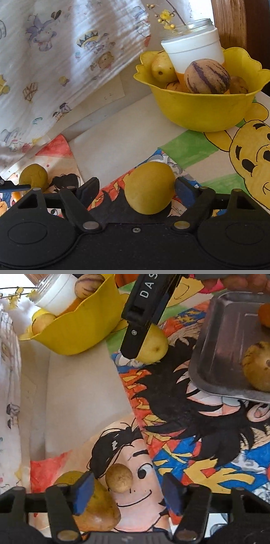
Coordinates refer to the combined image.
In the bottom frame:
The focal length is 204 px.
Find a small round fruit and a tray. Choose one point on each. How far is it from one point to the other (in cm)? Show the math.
Small round fruit: pixel (119, 478), depth ≈ 17.9 cm
Tray: pixel (221, 346), depth ≈ 21.4 cm
Offset in the image plane ≈ 18.9 cm
Depth offset = 21.4 − 17.9 = 3.5 cm
Total distance = √(offset in the image plane² + depth offset²) = √(18.9² + 3.5²) = 19.2 cm
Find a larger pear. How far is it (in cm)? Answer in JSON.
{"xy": [96, 508], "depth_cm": 15.6}
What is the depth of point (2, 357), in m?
0.231
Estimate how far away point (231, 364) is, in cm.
19.8
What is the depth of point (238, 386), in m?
0.181
